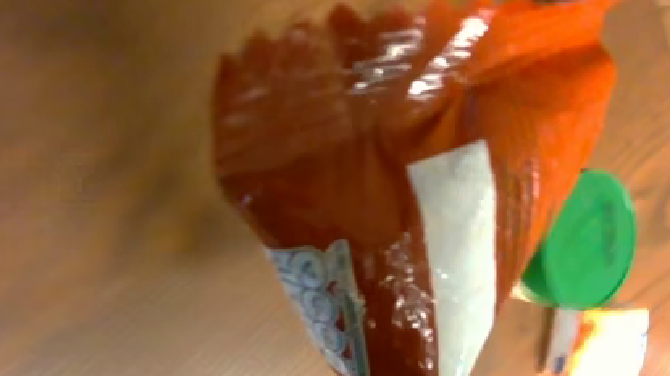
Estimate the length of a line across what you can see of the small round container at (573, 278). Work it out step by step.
True size ≈ 6.7 cm
Edge pixels: (557, 305), (625, 190)
Size in the image = √((625 - 557)² + (305 - 190)²) = 134 px
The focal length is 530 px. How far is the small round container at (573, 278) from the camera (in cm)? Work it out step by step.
Distance = focal length × true size / size in the image = 530 × 6.7 / 134 = 26.5 cm
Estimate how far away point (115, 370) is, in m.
0.225
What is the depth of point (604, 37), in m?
0.369
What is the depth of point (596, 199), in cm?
24.8
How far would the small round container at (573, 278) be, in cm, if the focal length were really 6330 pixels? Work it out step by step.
Distance = focal length × true size / size in the image = 6330 × 6.7 / 134 = 316.5 cm
